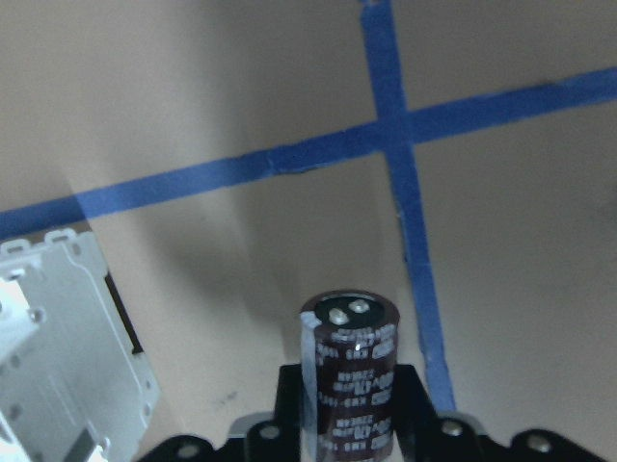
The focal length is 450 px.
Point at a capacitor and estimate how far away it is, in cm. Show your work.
Pixel: (350, 326)
Edge pixels: (303, 375), (393, 375)
Size in pixels = 393 − 303 = 90 px
Physical size ≈ 2.8 cm
Depth = focal length × physical size / size in pixels = 450 × 2.8 / 90 = 14.0 cm
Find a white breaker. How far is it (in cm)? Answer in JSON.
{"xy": [80, 392], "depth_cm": 13.5}
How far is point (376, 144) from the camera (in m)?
0.149
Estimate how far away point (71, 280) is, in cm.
14.2
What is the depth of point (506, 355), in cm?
17.5
